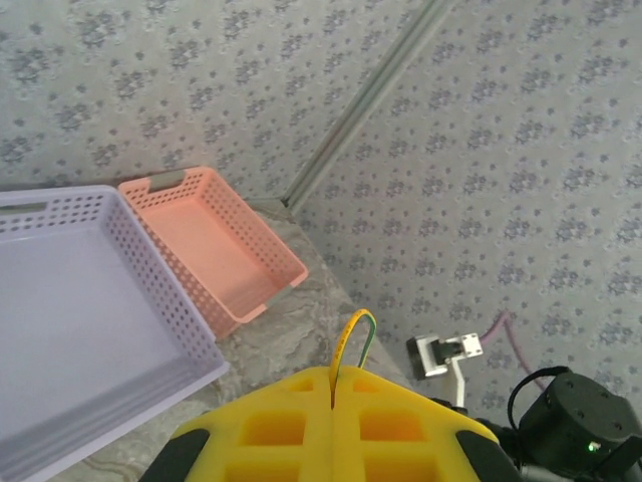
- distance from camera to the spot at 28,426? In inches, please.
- 16.6 inches
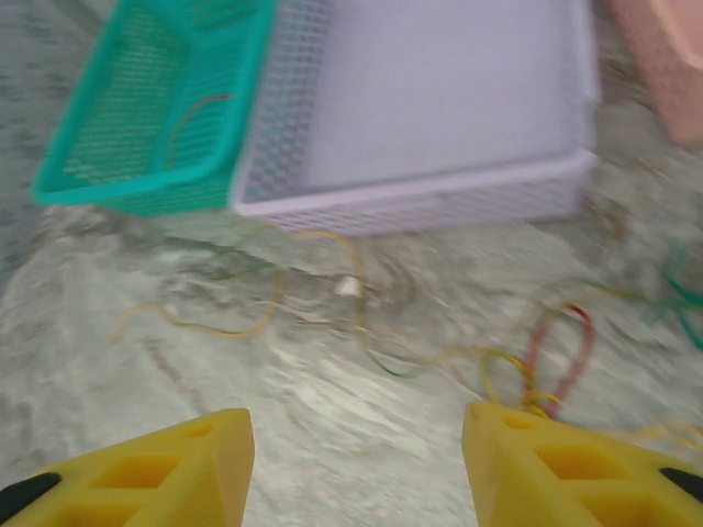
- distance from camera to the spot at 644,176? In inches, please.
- 11.6 inches
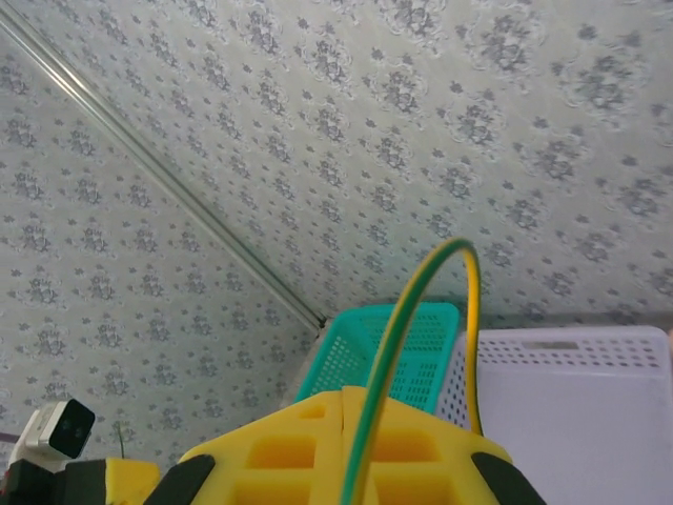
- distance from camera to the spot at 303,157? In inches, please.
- 23.4 inches
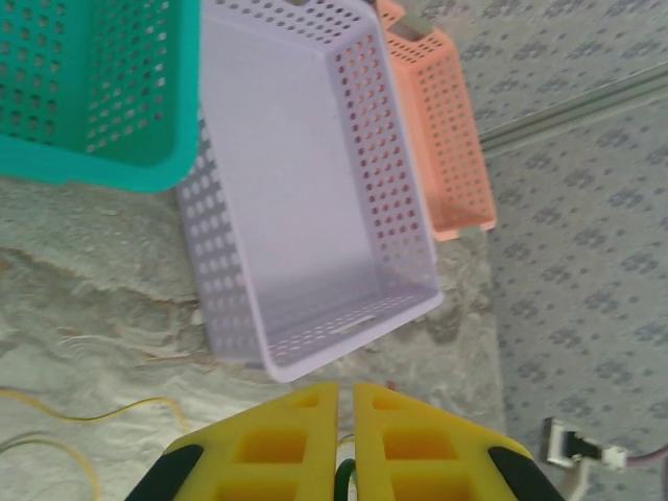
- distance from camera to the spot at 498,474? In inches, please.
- 2.2 inches
